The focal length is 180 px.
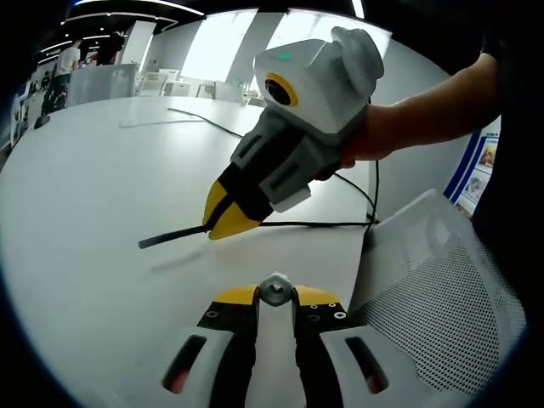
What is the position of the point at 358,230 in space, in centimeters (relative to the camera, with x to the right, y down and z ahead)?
(16.1, 4.8, 32.0)

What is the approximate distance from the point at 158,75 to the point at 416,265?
11.289 ft

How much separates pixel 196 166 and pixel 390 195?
245.2cm

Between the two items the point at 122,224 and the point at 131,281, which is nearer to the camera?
the point at 131,281

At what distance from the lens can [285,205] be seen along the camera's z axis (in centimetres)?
14.0

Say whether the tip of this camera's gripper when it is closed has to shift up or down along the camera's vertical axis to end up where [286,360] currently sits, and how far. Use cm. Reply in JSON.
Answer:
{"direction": "down", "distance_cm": 6.6}

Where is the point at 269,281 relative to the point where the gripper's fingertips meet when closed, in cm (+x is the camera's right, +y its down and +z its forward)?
(-0.8, -0.6, 0.1)

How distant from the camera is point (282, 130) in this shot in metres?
0.142

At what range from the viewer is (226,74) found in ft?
9.373

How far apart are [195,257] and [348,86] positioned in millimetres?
184

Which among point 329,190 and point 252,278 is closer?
point 252,278

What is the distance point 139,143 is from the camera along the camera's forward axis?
0.905 ft

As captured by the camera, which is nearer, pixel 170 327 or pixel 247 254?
pixel 170 327

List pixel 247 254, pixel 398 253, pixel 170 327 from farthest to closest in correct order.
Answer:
pixel 398 253 > pixel 247 254 > pixel 170 327

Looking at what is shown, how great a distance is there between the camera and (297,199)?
0.140m

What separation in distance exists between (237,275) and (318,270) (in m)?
0.098

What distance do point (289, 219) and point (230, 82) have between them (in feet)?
12.119

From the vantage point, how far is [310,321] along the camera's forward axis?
0.068 metres

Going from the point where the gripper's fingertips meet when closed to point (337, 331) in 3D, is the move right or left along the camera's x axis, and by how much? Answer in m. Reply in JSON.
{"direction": "right", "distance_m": 0.022}

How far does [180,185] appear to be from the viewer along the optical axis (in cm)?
22.9

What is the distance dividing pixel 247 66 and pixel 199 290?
11.995 ft

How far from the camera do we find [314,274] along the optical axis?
0.194 meters

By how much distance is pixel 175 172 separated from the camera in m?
0.248

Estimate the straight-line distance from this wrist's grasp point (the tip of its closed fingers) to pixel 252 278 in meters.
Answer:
0.055

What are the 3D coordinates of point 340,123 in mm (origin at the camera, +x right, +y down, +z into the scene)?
(41, -51, 99)

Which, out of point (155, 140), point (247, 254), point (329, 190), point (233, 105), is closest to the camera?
point (247, 254)

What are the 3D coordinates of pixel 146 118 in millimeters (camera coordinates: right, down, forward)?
(-393, -267, 401)
